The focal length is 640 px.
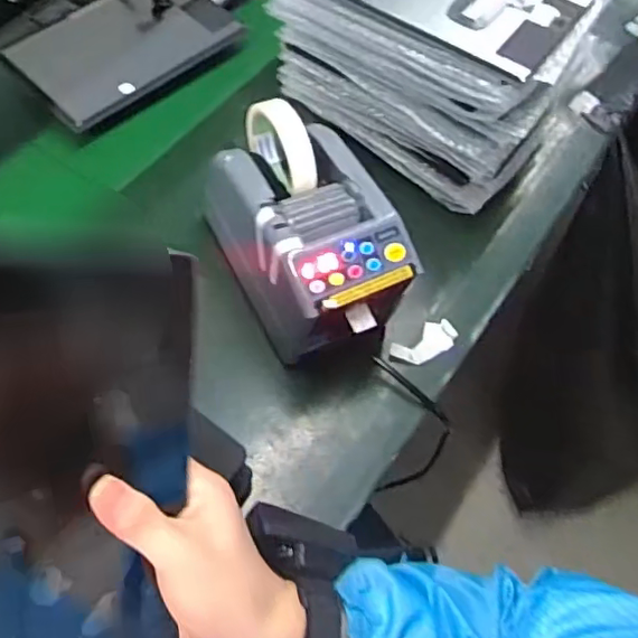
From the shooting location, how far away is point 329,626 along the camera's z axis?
364 millimetres

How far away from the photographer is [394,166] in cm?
71.1

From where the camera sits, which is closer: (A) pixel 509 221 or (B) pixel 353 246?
(B) pixel 353 246

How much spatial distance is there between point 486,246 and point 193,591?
19.30 inches

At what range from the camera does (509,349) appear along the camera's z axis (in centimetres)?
127.5

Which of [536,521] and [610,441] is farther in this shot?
[536,521]

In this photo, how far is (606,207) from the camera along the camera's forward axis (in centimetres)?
86.5

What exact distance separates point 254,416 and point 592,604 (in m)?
0.321

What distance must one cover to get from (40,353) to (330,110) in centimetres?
40.1

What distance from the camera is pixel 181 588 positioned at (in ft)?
1.067

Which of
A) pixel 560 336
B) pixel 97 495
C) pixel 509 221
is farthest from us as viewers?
pixel 560 336

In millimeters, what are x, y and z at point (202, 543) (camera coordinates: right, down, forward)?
(-60, 114, 327)

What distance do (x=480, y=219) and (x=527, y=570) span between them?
2.897 ft

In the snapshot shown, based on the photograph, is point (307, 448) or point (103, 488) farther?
point (307, 448)

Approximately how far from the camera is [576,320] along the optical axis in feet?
3.408

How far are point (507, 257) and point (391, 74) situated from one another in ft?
0.730

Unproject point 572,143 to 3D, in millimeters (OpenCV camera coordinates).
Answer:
(303, -209, 768)

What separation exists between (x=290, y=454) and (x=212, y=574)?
24.0 cm

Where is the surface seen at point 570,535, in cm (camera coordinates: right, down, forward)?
(47.9, 41.3, 122.6)

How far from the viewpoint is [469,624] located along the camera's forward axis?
1.308 ft

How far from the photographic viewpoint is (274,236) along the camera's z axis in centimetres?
50.7

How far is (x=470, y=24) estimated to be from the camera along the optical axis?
589 millimetres

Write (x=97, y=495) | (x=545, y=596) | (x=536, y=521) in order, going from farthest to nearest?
(x=536, y=521) → (x=545, y=596) → (x=97, y=495)
